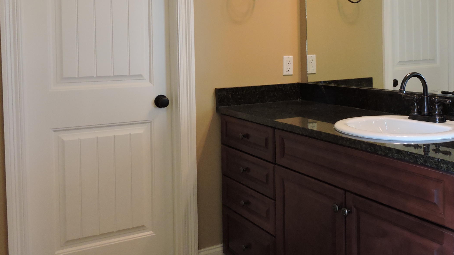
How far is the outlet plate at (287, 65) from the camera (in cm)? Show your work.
Edge pixels: (287, 55), (287, 75)
Physical size ≈ 11.5 cm
Apparent size = 75 − 55 = 20 px
Focal length ≈ 450 px
Depth = focal length × physical size ÷ apparent size = 450 × 11.5 ÷ 20 = 258.8 cm
